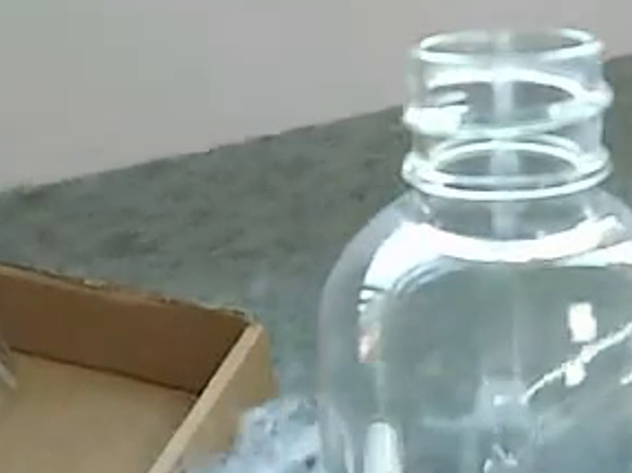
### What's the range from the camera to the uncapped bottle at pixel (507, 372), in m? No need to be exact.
0.10 metres.

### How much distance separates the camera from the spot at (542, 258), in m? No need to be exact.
0.10 metres.

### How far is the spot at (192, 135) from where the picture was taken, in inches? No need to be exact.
19 inches.

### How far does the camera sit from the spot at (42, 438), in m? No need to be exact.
0.35 metres.

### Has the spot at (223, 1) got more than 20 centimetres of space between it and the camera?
Yes.

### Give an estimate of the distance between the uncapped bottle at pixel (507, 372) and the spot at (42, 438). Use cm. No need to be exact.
28 centimetres.

